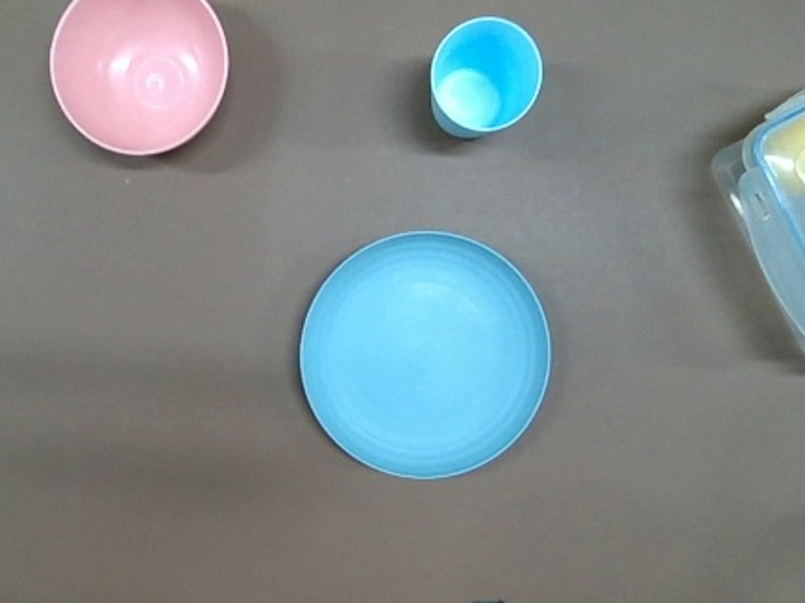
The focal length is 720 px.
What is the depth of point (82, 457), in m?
0.619
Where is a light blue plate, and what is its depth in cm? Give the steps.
Pixel: (428, 356)
Endpoints: (298, 355), (552, 355)
Apparent span = 552 - 298 = 254 px
Physical span ≈ 20.4 cm
Distance = focal length · physical span / apparent span = 720 · 20.4 / 254 = 57.8 cm
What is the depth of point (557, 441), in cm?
59.6
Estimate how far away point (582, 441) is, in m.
0.595
